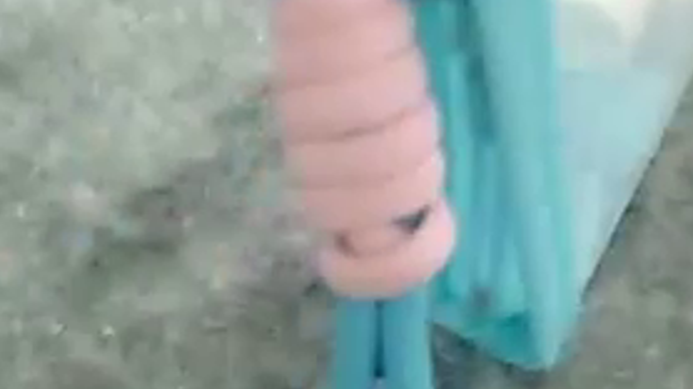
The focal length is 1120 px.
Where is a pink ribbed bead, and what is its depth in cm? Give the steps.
Pixel: (362, 135)
Endpoints: (283, 143), (434, 110)
Apparent size = sqrt((434 - 283)**2 + (143 - 110)**2) = 155 px
Actual size ~ 1.6 cm
Distance from the camera = focal length * actual size / apparent size = 1120 * 1.6 / 155 = 11.6 cm
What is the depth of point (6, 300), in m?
0.17
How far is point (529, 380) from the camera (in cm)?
19.0
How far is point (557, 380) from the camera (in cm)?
19.2
